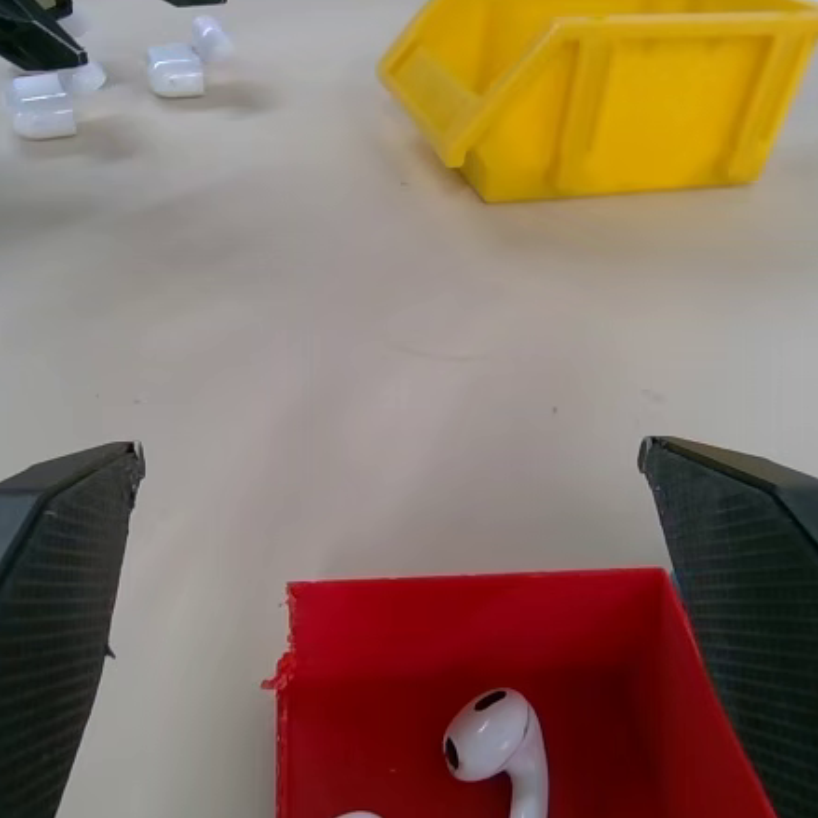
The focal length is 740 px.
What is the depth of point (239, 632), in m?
0.168
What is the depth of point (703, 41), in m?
0.303
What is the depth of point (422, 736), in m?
0.147
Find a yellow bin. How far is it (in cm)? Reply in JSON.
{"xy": [554, 84], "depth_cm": 30.0}
